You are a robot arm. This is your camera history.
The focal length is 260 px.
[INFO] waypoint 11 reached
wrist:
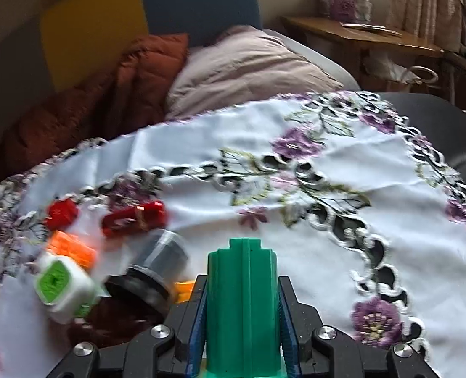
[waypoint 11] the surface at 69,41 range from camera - 63.5cm
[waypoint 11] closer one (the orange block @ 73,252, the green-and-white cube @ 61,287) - The green-and-white cube
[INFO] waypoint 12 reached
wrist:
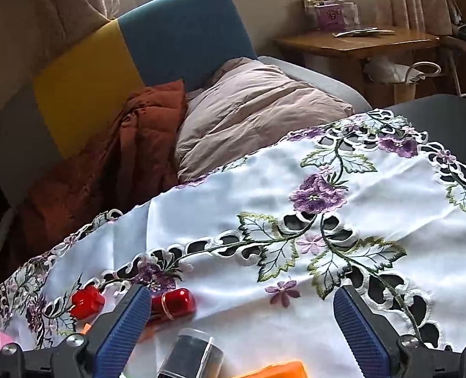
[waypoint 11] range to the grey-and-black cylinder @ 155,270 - 17.2cm
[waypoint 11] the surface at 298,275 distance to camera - 19.8cm
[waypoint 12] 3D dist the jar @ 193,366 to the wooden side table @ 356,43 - 88.9cm
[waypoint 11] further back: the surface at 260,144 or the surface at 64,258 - The surface at 260,144
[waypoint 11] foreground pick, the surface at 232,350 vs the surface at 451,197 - The surface at 232,350
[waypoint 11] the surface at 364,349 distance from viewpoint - 6.6cm
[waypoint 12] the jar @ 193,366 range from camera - 14.8cm
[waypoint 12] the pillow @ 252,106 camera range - 48.6cm
